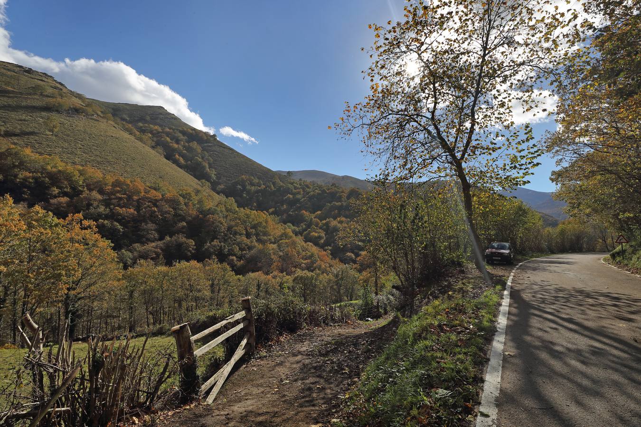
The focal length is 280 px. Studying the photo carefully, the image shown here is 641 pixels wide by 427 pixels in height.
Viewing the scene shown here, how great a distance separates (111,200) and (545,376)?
9553cm

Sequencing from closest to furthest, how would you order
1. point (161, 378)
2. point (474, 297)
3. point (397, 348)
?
1. point (161, 378)
2. point (397, 348)
3. point (474, 297)

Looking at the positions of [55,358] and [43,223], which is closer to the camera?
[55,358]

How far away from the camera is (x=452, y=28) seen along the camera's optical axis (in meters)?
10.8

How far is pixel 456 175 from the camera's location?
12.3 m

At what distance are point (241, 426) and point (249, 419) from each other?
0.88 ft

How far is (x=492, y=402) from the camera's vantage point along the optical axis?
326 centimetres

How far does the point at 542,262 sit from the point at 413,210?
19.9 metres

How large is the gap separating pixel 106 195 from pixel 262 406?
9292 centimetres

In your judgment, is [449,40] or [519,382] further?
[449,40]

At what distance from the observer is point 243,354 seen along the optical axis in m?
7.50

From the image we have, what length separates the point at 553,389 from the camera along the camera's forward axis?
3479 mm

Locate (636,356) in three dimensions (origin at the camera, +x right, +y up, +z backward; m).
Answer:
(4.83, -2.18, -4.21)

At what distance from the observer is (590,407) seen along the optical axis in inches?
120

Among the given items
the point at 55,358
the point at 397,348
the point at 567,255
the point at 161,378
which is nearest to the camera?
the point at 55,358

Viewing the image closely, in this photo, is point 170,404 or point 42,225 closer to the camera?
point 170,404

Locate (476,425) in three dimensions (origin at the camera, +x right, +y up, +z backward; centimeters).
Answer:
(163, -222, -288)

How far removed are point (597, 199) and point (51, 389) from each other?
2432 centimetres

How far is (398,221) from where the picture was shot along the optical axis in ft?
38.8

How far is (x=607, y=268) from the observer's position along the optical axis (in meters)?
17.2

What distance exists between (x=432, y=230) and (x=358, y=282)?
44953mm

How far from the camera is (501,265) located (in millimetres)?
20234

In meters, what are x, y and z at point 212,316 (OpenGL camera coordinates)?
(-6.38, -6.07, -16.27)
